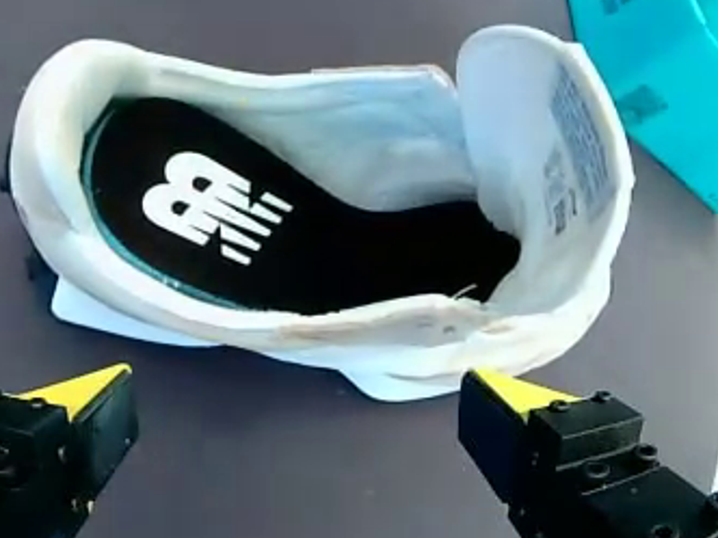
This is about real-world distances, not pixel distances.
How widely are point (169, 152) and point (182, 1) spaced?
0.157 meters

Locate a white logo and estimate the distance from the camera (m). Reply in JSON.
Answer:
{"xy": [225, 219], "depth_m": 0.140}

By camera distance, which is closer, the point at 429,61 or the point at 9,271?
the point at 9,271

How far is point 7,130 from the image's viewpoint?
0.546 ft

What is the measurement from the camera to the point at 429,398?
0.235 m

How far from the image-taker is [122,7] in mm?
201

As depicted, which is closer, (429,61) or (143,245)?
(143,245)

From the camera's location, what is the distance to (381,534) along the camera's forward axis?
21.2 cm

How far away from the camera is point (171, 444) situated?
0.591ft

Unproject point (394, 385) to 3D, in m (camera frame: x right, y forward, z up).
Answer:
(0.017, 0.204, -0.054)

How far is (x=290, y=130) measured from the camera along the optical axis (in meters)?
0.150

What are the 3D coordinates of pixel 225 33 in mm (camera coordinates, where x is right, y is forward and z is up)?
(-73, 225, 133)

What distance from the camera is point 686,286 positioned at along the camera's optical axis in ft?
1.250

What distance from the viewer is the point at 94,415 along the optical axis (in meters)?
0.079

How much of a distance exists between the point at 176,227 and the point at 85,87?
5.0cm

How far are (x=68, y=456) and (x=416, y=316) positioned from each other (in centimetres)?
8.3

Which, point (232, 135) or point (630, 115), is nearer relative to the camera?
point (232, 135)

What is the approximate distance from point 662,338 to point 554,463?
0.367 m
